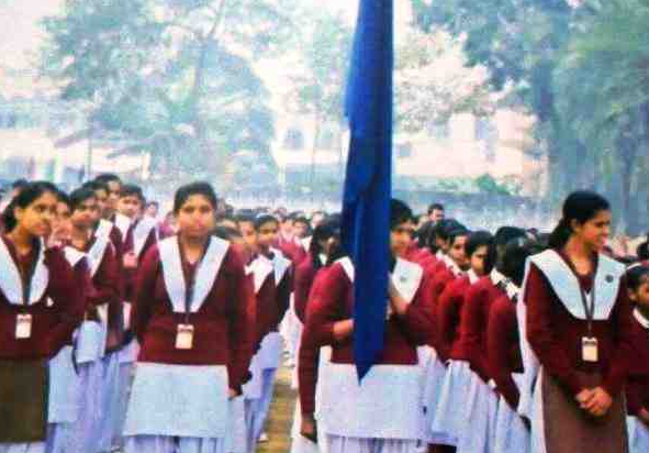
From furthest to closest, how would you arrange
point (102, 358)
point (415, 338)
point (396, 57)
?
point (396, 57) > point (102, 358) > point (415, 338)

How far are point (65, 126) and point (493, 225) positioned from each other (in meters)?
4.44

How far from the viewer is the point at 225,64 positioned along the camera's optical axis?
8.79m

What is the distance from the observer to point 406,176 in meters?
9.13

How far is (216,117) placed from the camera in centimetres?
898

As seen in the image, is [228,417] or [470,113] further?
[470,113]

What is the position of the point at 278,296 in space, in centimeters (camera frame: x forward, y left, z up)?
(493, 26, -40)

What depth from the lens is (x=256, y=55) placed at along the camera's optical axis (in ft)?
28.6

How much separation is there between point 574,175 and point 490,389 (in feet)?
19.6

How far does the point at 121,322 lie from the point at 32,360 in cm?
132

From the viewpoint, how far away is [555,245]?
3246 millimetres

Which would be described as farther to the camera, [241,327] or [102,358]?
[102,358]

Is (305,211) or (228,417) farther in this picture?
(305,211)

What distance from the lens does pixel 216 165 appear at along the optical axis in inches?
356

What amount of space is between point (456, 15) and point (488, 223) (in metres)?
2.20

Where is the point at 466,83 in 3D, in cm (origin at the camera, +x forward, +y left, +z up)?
(919, -148, 149)

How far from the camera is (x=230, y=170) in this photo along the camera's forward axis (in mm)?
9028

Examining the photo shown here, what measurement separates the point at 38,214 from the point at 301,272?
1.88 m

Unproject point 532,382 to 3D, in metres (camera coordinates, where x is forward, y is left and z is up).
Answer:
(3.19, -0.76, -0.57)

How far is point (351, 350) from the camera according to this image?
10.5 ft

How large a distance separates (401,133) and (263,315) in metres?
4.73

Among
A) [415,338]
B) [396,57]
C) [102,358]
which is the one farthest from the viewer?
[396,57]

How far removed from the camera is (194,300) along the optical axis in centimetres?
321
